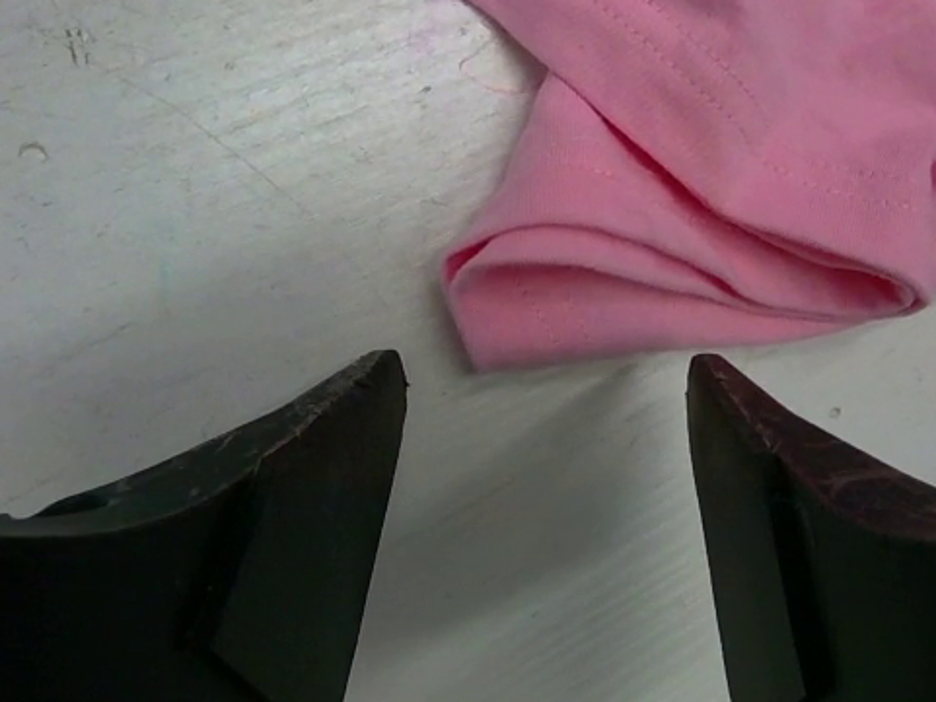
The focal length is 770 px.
- sideways move needed to align with the pink cloth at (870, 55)? (in metres) Roughly is fine.
- right: 0.07 metres
- How much approach distance remains between the fingertips and the pink cloth? (in metres) Roughly is fine.
- approximately 0.06 metres
